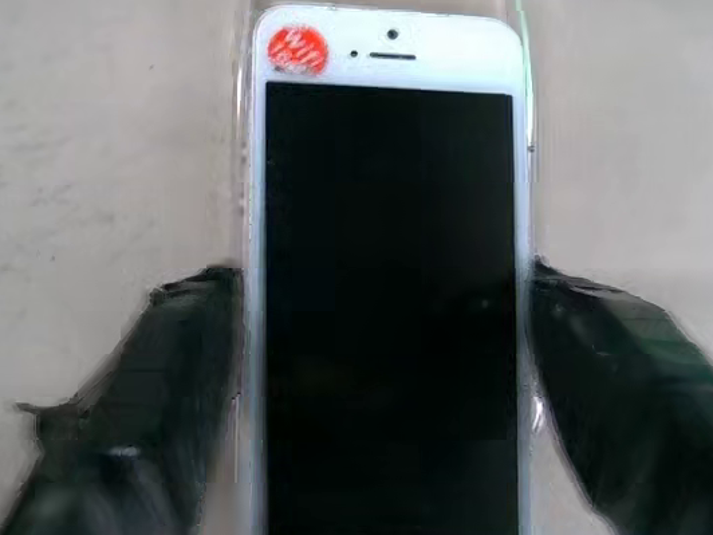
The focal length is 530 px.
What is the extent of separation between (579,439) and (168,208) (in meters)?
0.080

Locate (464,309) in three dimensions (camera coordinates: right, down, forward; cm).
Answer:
(2.0, 0.8, 9.8)

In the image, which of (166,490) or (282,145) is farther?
(282,145)

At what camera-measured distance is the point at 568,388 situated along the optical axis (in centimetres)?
8.4

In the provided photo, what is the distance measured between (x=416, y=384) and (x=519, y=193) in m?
0.041

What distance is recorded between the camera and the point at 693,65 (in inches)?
4.55

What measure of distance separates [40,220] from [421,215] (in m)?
0.071

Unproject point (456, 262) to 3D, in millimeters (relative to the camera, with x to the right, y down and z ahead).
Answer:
(18, -1, 98)

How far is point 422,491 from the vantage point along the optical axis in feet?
0.319

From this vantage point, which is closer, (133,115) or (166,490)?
(166,490)

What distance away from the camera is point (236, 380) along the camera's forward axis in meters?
0.093

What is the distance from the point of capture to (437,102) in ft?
0.329

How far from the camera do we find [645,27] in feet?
0.370

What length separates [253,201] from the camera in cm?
9.4

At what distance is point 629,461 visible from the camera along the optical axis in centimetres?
6.9

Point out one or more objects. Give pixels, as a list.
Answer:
- white smartphone (390, 287)

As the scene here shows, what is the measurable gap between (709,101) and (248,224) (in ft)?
0.339
